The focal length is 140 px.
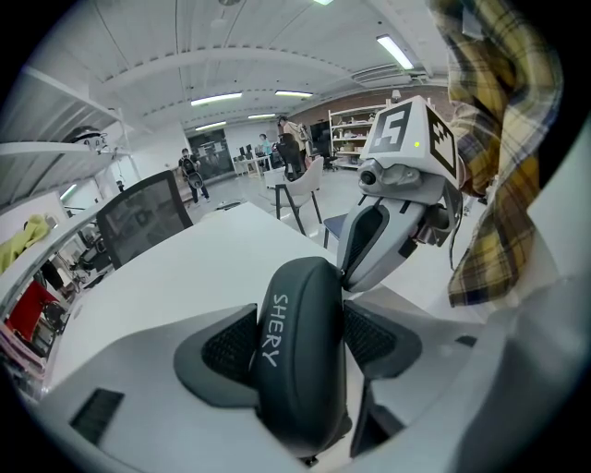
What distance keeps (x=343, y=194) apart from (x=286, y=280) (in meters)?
2.96

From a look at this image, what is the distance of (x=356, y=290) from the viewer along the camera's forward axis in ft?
0.41

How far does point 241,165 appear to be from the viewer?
5097 millimetres

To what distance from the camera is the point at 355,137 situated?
3596mm

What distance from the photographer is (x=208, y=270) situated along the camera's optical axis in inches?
8.58

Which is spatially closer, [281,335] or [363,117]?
[281,335]

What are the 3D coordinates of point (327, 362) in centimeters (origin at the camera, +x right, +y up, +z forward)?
(2.0, -8.6, 7.4)

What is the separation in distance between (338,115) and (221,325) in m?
5.54

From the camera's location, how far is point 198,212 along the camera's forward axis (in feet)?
10.22

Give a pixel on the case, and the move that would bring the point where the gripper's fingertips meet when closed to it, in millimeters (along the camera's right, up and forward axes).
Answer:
(300, 343), offset (-6, -20, -29)

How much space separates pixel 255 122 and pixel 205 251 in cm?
666.0

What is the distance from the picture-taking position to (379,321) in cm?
7.0

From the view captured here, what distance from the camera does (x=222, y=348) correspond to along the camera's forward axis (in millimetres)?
63

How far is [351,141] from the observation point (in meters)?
3.87

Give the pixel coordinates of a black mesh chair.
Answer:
(144, 218)

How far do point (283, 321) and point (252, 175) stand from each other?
555.7cm

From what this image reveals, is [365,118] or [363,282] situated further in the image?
[365,118]

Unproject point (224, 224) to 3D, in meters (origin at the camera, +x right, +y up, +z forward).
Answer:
(-0.196, 0.031, 0.352)

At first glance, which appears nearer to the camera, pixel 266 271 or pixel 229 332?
pixel 229 332
